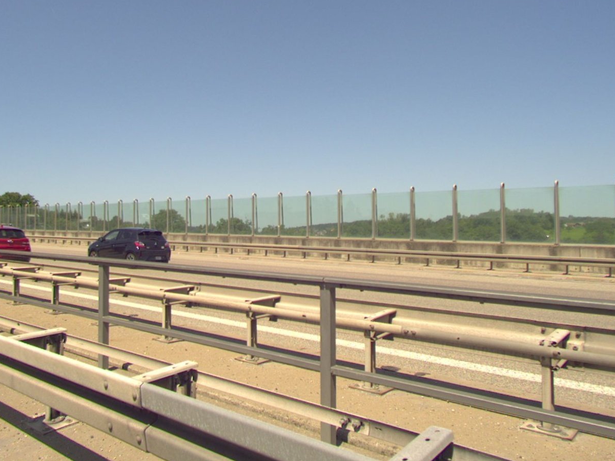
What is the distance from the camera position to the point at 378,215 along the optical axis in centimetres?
2592

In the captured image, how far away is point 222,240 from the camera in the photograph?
3184 cm

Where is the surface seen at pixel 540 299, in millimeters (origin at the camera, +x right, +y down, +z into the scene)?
(5480, 1574, 12959)

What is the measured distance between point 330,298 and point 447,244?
13530mm

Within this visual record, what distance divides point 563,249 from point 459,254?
12.3 ft

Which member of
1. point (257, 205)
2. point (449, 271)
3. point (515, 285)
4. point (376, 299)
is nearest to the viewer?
point (376, 299)

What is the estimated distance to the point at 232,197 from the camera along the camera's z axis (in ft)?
104

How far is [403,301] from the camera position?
11.7 m

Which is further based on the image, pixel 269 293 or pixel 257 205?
pixel 257 205

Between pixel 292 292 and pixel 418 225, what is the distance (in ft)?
45.5

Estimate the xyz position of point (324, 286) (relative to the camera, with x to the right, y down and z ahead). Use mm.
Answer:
(456, 1529, 14737)

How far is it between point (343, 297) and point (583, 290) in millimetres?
8460

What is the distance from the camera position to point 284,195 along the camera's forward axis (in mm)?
29522

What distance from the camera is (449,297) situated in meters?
12.9

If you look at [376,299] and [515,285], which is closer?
[376,299]

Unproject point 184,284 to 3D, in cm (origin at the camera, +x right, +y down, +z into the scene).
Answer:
(-337, 144, 1375)

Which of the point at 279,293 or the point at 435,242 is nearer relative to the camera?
the point at 279,293

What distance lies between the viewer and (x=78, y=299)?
9844 millimetres

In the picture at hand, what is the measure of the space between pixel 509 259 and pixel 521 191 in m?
2.98

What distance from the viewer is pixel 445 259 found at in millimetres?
22669

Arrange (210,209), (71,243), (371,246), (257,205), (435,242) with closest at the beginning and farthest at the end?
(71,243) → (435,242) → (371,246) → (257,205) → (210,209)

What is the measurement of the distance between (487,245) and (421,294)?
34.9 ft

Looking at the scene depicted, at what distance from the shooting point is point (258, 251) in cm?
2857
